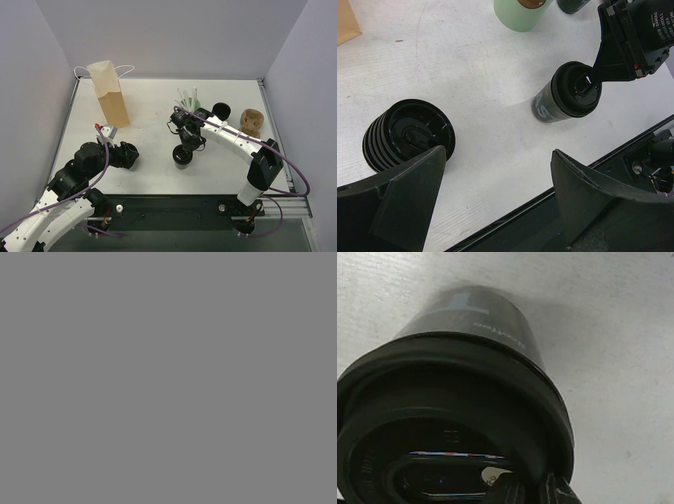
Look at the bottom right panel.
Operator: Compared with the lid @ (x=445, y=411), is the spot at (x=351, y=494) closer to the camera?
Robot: no
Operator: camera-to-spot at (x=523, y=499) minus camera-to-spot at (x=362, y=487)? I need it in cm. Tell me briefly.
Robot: -4.8 cm.
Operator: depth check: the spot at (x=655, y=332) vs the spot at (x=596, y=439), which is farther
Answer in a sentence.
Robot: My answer is the spot at (x=596, y=439).
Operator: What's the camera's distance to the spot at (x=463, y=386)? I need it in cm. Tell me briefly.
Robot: Somewhere near 13.2 cm.
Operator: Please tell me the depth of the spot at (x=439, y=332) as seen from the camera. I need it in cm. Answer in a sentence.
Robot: I'd say 14.8 cm.
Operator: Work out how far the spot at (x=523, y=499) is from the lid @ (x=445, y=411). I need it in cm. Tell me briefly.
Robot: Approximately 3.6 cm.
